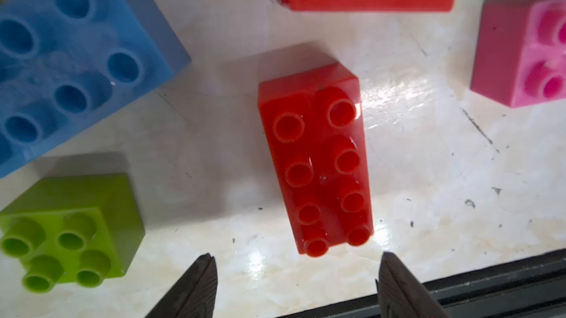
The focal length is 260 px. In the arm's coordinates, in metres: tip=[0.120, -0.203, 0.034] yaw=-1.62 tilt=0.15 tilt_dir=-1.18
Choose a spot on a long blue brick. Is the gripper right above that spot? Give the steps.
Long blue brick: at (44, 65)
Spot straight below the gripper: (285, 217)
Offset right in the picture: about -0.063 m
Offset up in the picture: about 0.072 m
Picture right, in the arm's axes = (cos(yaw), sin(yaw)) = (cos(-1.62), sin(-1.62)) = (-0.049, -0.999)
Picture up, in the arm's axes = (-sin(yaw), cos(yaw)) = (0.999, -0.049)
Move = offset right * picture right + offset up * picture up = -0.063 * (-0.049, -0.999) + 0.072 * (0.999, -0.049) = (0.075, 0.059) m
Goal = tip + move = (0.120, -0.203) + (0.075, 0.059) = (0.195, -0.144) m
Length of the move = sqrt(0.075^2 + 0.059^2) = 0.095 m
Lined up (within 0.02 m)? 0.095 >= 0.02, so no
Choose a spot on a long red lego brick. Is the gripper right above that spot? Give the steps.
Long red lego brick: at (316, 160)
Spot straight below the gripper: (285, 217)
Offset right in the picture: about 0.009 m
Offset up in the picture: about 0.040 m
Picture right, in the arm's axes = (cos(yaw), sin(yaw)) = (cos(-1.62), sin(-1.62)) = (-0.049, -0.999)
Picture up, in the arm's axes = (-sin(yaw), cos(yaw)) = (0.999, -0.049)
Move = offset right * picture right + offset up * picture up = 0.009 * (-0.049, -0.999) + 0.040 * (0.999, -0.049) = (0.040, -0.011) m
Goal = tip + move = (0.120, -0.203) + (0.040, -0.011) = (0.160, -0.214) m
Length of the move = sqrt(0.040^2 + (-0.011)^2) = 0.041 m
Lined up (within 0.02 m)? 0.041 >= 0.02, so no
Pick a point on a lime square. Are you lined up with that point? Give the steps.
Lime square: at (71, 230)
Spot straight below the gripper: (285, 217)
Offset right in the picture: about -0.070 m
Offset up in the picture: about 0.025 m, after correcting for the viewing angle (in raw pixels, the point is below the landing spot)
Picture right, in the arm's axes = (cos(yaw), sin(yaw)) = (cos(-1.62), sin(-1.62)) = (-0.049, -0.999)
Picture up, in the arm's axes = (-sin(yaw), cos(yaw)) = (0.999, -0.049)
Move = offset right * picture right + offset up * picture up = -0.070 * (-0.049, -0.999) + 0.025 * (0.999, -0.049) = (0.028, 0.069) m
Goal = tip + move = (0.120, -0.203) + (0.028, 0.069) = (0.148, -0.134) m
Length of the move = sqrt(0.028^2 + 0.069^2) = 0.074 m
Lined up (within 0.02 m)? 0.074 >= 0.02, so no
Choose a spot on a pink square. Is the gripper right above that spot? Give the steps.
Pink square: at (546, 46)
Spot straight below the gripper: (285, 217)
Offset right in the picture: about 0.082 m
Offset up in the picture: about 0.074 m
Picture right, in the arm's axes = (cos(yaw), sin(yaw)) = (cos(-1.62), sin(-1.62)) = (-0.049, -0.999)
Picture up, in the arm's axes = (-sin(yaw), cos(yaw)) = (0.999, -0.049)
Move = offset right * picture right + offset up * picture up = 0.082 * (-0.049, -0.999) + 0.074 * (0.999, -0.049) = (0.070, -0.086) m
Goal = tip + move = (0.120, -0.203) + (0.070, -0.086) = (0.190, -0.289) m
Length of the move = sqrt(0.070^2 + (-0.086)^2) = 0.111 m
Lined up (within 0.02 m)? 0.111 >= 0.02, so no
